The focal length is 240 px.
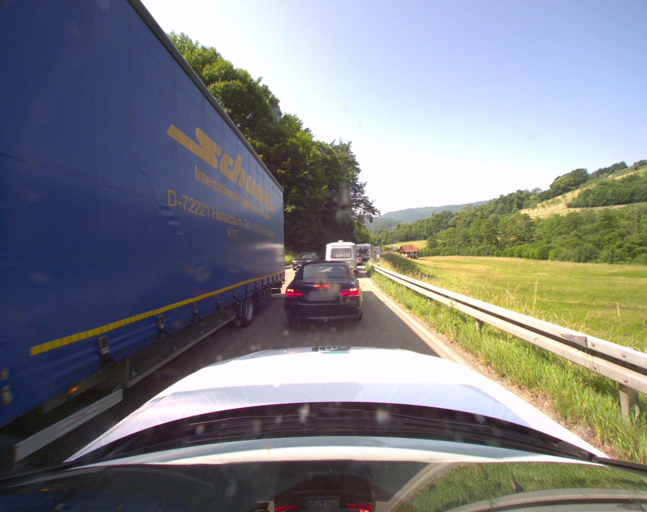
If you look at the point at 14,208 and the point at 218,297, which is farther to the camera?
the point at 218,297

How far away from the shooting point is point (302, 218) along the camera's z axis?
121 feet

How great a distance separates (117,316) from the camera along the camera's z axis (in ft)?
6.88

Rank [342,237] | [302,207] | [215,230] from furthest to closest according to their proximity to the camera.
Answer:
[342,237], [302,207], [215,230]

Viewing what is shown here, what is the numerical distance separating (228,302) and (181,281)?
1374 mm

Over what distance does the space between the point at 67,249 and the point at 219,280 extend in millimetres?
2097

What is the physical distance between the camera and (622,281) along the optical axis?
3816cm

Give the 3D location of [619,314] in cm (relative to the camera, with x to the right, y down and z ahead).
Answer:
(2704, 545, 2249)

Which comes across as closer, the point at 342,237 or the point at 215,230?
the point at 215,230

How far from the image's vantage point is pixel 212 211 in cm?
371

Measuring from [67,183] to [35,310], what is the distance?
98 centimetres

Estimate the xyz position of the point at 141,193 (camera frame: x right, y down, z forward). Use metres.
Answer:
(-1.80, -0.58, 2.34)

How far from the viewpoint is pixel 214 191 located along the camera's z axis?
3.84m

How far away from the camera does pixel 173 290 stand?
8.94ft

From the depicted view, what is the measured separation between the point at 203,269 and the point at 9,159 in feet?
6.34

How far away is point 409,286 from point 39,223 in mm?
7394

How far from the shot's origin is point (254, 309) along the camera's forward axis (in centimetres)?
587

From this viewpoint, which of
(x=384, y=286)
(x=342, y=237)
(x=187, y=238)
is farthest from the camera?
(x=342, y=237)

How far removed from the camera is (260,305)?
6.46 metres

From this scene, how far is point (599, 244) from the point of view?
77304 mm

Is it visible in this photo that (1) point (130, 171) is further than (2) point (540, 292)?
No

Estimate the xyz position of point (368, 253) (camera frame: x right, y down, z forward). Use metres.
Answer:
(6.37, -0.23, 38.31)

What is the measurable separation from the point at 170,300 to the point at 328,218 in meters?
38.5
